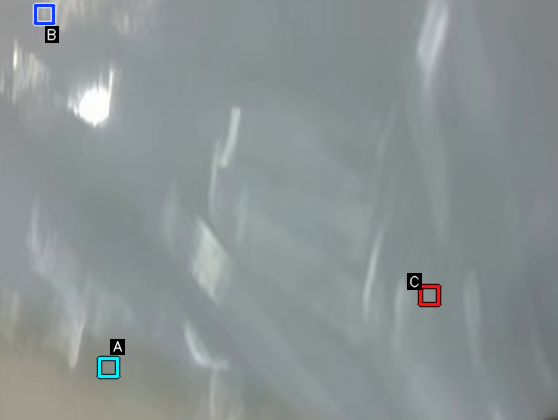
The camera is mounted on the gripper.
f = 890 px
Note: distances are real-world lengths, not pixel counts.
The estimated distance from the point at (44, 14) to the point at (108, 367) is 7 centimetres.
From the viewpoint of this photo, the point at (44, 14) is 18 centimetres away.
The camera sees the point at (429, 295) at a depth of 16 centimetres.
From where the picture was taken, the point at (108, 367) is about 17 centimetres away.
